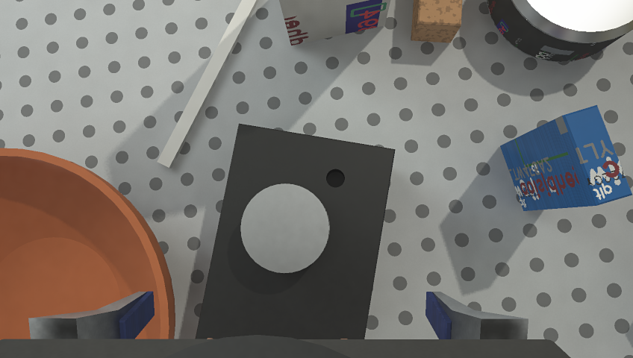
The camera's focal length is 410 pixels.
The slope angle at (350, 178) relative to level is 0 degrees.
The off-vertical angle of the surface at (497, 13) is 0 degrees.
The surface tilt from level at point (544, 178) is 90 degrees.
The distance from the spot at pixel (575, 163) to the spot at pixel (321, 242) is 115 mm.
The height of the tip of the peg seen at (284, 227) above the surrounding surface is 17 mm.
